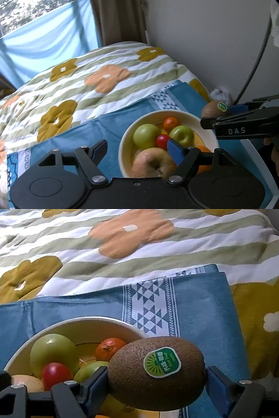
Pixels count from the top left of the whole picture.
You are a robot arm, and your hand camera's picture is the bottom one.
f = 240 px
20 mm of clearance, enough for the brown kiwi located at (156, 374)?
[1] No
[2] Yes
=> 1
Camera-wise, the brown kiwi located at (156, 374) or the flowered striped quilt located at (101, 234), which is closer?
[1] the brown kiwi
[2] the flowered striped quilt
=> 1
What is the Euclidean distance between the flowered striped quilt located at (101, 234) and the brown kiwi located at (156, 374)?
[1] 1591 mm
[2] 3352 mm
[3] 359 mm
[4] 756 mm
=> 4
